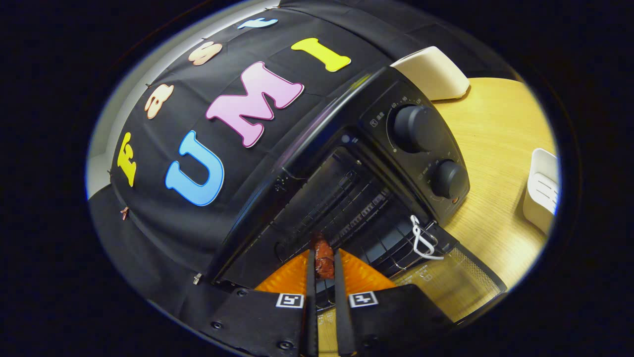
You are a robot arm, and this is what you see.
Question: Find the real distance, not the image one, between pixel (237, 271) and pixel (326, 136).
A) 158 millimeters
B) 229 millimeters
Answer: B)

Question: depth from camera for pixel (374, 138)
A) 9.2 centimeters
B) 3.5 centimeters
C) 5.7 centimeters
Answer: A)

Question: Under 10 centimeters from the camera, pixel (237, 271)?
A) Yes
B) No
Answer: B)

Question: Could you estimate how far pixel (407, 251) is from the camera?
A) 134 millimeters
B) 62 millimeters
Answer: A)

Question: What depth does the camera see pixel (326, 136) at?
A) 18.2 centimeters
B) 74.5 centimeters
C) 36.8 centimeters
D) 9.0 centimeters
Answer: D)

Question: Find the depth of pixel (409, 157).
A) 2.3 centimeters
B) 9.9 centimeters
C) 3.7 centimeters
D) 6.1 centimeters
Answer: B)

